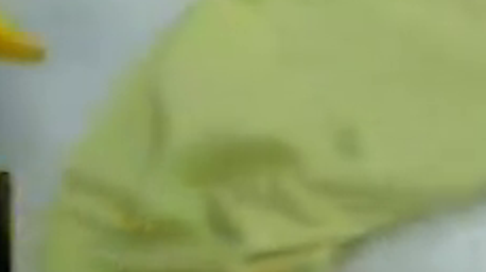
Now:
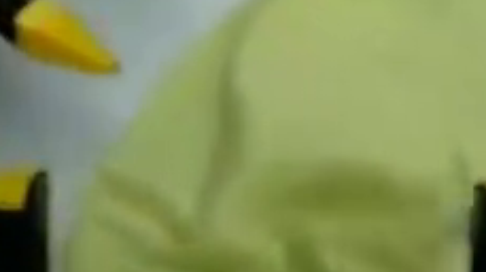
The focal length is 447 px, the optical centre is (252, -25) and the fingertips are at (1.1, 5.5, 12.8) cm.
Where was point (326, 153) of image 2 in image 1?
[228, 134]
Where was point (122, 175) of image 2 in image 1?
[77, 173]
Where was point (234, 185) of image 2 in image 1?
[162, 169]
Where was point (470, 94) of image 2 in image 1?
[362, 74]
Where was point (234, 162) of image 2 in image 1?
[161, 151]
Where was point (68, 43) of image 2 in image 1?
[14, 41]
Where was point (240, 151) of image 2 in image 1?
[165, 141]
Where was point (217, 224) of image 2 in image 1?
[152, 201]
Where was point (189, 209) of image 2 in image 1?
[132, 193]
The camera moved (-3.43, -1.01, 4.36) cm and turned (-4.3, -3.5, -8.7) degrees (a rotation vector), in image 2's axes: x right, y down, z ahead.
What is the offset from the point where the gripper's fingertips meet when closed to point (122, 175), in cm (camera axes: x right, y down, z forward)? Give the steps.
In image 1: (77, 173)
Lens distortion: too large to triangulate
Estimated depth ~ 16.8 cm
Right of the camera ~ -5.5 cm
Down from the camera ~ 8.3 cm
From the fingertips = (right, down, depth) - fingertips = (-5.5, 8.3, 16.8) - (1.1, 5.5, 12.8) = (-6.6, 2.8, 4.0) cm
Is that point where the fingertips would close? no
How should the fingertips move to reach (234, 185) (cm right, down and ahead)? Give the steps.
In image 1: (162, 169)
Lens distortion: large, but it has little effect on this depth
Corrected for the turn = (162, 169) rotated by (4.3, 3.5, 8.7) degrees = (167, 115)
Parallax in y = 115 - 185 = -70 px
Pixels from centre = 115 - (-25) = 140 px
Depth = (focal length * move down - pixels from centre * move ahead) / parallax = (447 * (-1.01) - 140 * 4.36) / (-70) = (-451.47 - 610.4) / (-70) = -1061.87 / (-70) = 15.2 cm
Right of the camera ~ -0.7 cm
Down from the camera ~ 7.8 cm
From the fingertips = (right, down, depth) - fingertips = (-0.7, 7.8, 15.2) - (1.1, 5.5, 12.8) = (-1.8, 2.3, 2.4) cm
Is that point where the fingertips would close? no
